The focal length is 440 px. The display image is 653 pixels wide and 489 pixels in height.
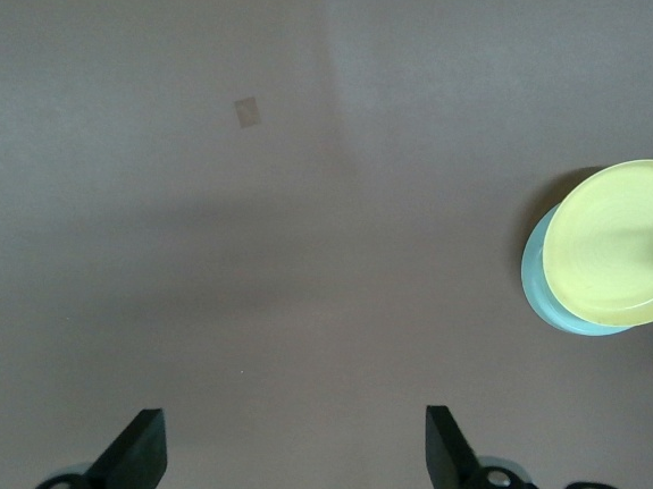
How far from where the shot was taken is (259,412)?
576 mm

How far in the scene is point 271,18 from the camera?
46.3cm

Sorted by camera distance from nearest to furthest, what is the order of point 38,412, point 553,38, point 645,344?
point 553,38, point 645,344, point 38,412

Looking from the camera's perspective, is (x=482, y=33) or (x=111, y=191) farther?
(x=111, y=191)

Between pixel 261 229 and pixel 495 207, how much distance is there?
0.272 metres

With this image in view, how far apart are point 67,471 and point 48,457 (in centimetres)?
3.3

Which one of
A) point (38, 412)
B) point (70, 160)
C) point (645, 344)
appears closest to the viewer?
point (70, 160)

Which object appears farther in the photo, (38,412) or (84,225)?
(38,412)

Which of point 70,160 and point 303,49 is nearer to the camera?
point 303,49

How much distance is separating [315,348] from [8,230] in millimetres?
399

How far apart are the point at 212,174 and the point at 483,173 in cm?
30.7

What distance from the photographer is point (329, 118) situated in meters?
0.486

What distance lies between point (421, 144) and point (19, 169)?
0.464m

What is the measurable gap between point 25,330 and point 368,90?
519 millimetres

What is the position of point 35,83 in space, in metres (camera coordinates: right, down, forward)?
(-0.323, -0.179, 0.485)

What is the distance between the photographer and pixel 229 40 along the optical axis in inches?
18.47

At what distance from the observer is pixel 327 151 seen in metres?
0.495

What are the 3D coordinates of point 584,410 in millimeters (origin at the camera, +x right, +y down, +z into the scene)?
(333, 214, 563)

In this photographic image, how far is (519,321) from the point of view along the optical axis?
0.538 m

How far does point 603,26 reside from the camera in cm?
45.7

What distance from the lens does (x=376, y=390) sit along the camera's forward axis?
56.3cm

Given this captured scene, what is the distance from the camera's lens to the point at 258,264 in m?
0.528

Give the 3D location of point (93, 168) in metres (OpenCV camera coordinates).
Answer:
(-0.269, -0.088, 0.506)
